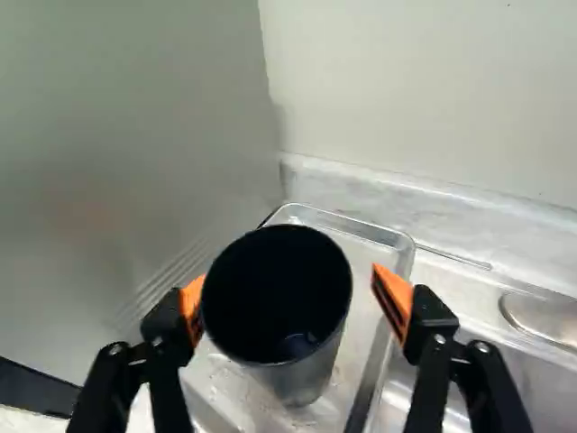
[request] How far is the point located at (400, 248) from me, looking through this camera?
[reply] ~33.1 centimetres
[request] Can you tell how far the cup located at (311, 364) is from the camera?
[reply] ~10.7 centimetres
[request] How far off is the point located at (400, 248) from the point at (297, 268)?
[reply] ~22.6 centimetres
[request] Please tell me whether the point at (297, 268) or the point at (167, 339) is farther from the camera.
[reply] the point at (297, 268)
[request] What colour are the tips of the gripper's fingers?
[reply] The tips of the gripper's fingers are orange.
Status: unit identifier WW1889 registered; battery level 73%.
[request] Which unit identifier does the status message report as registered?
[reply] The registered unit identifier is WW1889.
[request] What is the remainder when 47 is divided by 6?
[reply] The remainder is 5.
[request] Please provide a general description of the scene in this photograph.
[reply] A two-fingered gripper is positioned around a dark, open-topped cylindrical container. The container stands on a shiny metallic surface with a raised rim, beside other metal surfaces. Plain, pale walls or panels rise behind it.
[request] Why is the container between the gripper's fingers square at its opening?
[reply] Its opening is round, not square.
